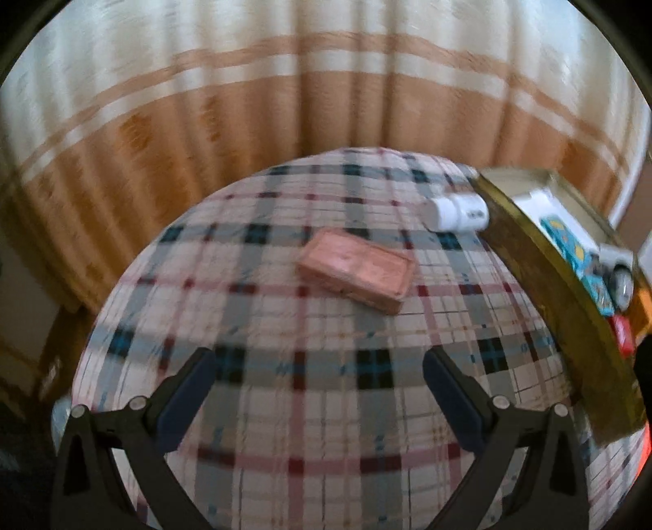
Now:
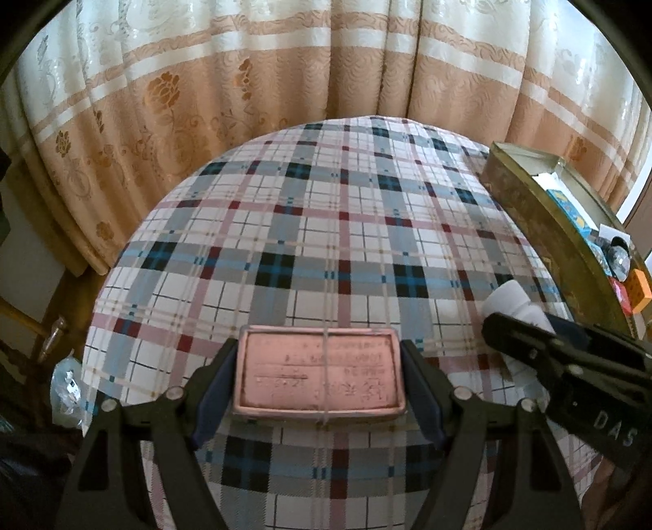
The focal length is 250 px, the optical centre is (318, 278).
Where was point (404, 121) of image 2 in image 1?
[380, 151]
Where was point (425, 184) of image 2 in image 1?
[401, 233]
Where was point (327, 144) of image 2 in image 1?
[291, 194]
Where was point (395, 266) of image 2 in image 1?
[358, 352]
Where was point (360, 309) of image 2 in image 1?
[315, 407]
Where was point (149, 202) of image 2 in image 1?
[133, 246]
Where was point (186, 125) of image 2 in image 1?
[161, 168]
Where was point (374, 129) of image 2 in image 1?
[345, 167]
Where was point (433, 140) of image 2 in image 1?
[412, 171]
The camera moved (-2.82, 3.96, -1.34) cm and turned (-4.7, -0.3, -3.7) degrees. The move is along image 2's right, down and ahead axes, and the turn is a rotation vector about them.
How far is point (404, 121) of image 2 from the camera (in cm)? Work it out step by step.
Same point in image 1: (380, 151)
Lens distortion: too large to triangulate
Depth ≈ 28.6 cm
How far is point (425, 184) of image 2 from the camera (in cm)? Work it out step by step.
Same point in image 1: (401, 233)
Lens distortion: too large to triangulate
Depth ≈ 21.1 cm
